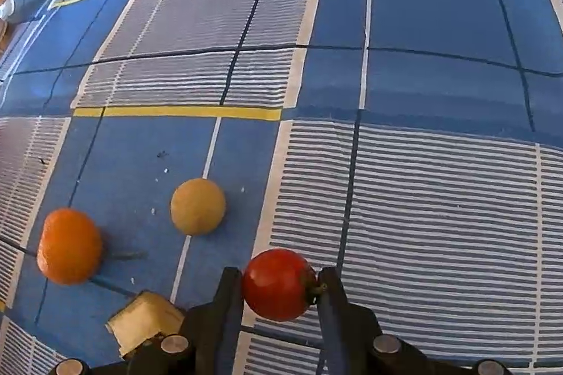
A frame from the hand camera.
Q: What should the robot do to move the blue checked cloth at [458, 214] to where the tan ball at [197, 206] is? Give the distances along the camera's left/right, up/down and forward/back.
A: 4.6in left, 0.1in up, 0.5in forward.
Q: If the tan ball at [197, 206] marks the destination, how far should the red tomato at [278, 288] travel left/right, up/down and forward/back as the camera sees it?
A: 1.4in left, 0.9in up, 1.9in forward.
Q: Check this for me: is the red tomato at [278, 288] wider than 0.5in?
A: Yes.
